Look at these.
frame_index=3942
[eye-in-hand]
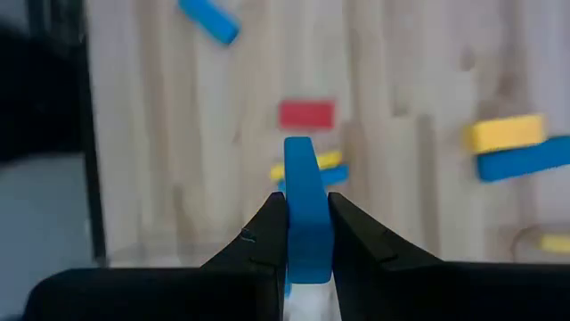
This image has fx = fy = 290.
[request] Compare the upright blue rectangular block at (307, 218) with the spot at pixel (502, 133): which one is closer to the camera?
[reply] The nearer one is the upright blue rectangular block at (307, 218).
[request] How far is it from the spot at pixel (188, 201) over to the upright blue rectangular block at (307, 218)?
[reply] roughly 11.7 in
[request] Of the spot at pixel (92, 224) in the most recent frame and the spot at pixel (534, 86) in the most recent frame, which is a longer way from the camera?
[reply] Looks like the spot at pixel (92, 224) in the most recent frame.
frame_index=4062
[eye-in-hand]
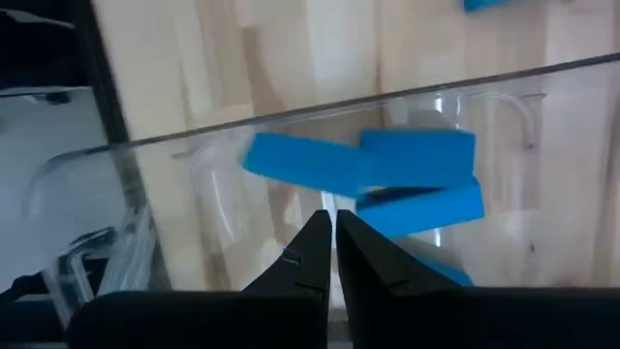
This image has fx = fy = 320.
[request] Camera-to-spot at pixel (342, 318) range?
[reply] Looks like 9.5 in.
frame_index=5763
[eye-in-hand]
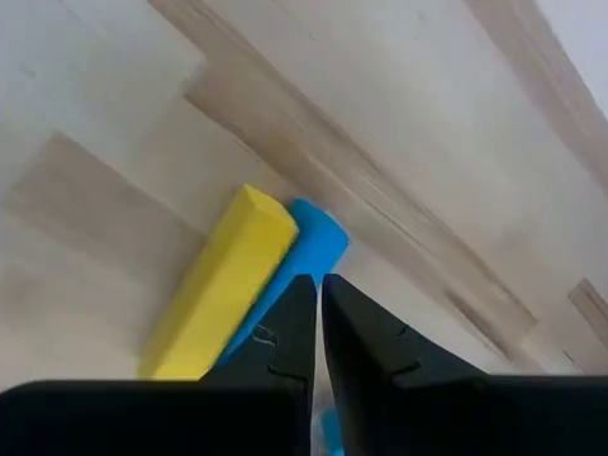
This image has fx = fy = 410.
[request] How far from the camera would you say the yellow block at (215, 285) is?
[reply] Approximately 4.7 in.
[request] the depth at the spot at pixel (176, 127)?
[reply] The camera is 4.9 in from the spot at pixel (176, 127).
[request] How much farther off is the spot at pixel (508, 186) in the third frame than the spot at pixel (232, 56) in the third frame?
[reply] 1.7 in, approximately.
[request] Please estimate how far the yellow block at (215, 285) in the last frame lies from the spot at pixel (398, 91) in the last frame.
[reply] I get 3.4 in.
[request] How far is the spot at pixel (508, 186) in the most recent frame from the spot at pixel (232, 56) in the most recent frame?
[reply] ~4.6 in
